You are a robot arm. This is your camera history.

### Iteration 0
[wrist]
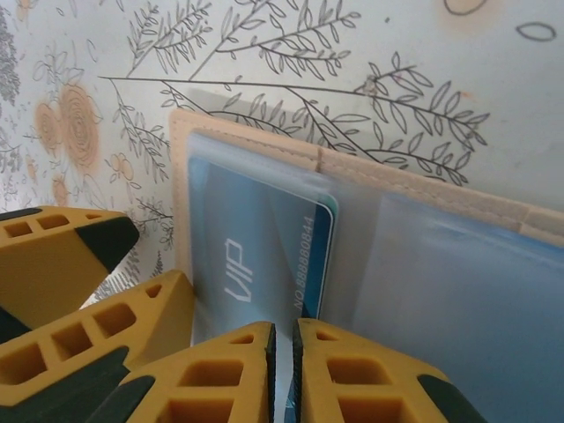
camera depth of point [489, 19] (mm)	64
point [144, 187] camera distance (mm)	151
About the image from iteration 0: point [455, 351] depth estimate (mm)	79
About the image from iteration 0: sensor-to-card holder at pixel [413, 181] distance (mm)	78

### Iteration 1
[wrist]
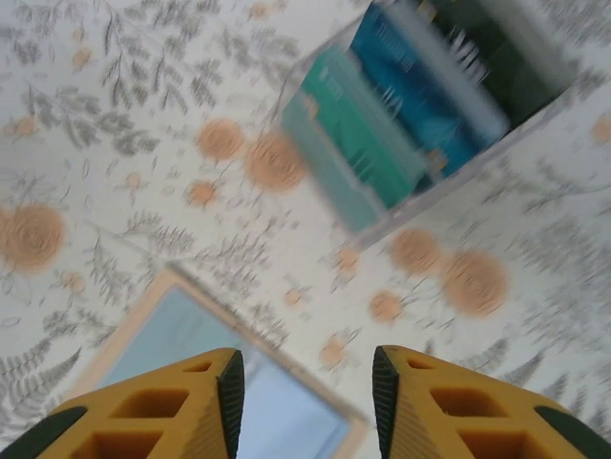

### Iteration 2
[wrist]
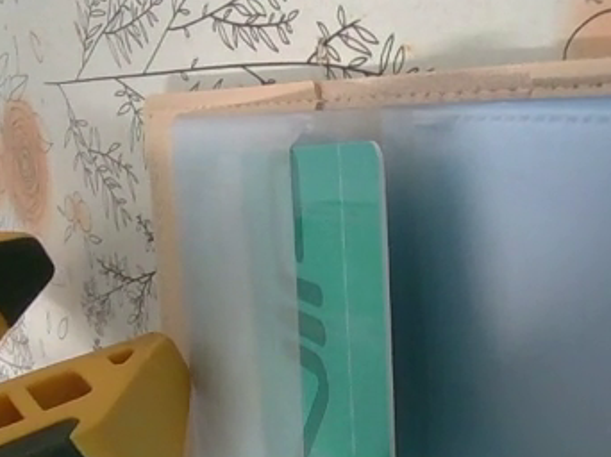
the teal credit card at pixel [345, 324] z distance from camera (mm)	100
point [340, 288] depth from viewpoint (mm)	100

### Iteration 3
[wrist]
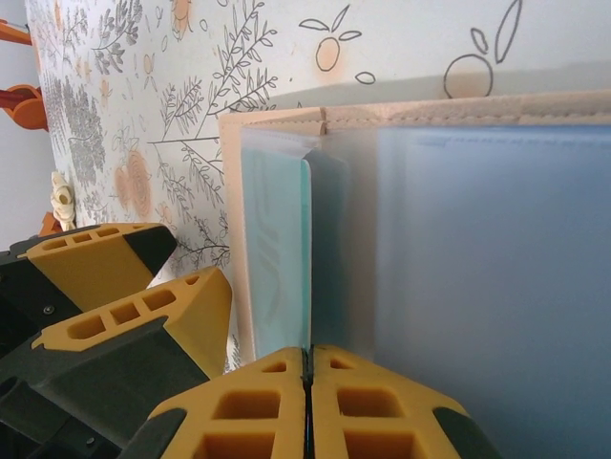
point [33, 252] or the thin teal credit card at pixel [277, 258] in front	thin teal credit card at pixel [277, 258]
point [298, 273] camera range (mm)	103
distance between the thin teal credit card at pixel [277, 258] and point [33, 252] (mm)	128
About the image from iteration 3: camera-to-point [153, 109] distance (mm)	193
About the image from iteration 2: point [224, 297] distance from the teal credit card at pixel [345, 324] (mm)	54
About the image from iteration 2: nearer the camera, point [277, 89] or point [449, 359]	point [449, 359]
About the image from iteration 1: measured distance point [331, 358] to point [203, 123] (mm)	175
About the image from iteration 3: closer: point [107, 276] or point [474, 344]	point [474, 344]
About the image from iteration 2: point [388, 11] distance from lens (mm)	112
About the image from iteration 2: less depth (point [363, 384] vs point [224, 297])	point [363, 384]
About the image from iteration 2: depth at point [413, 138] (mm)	104
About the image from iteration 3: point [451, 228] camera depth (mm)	74
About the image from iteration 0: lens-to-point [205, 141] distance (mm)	112
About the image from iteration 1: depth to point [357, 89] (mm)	197
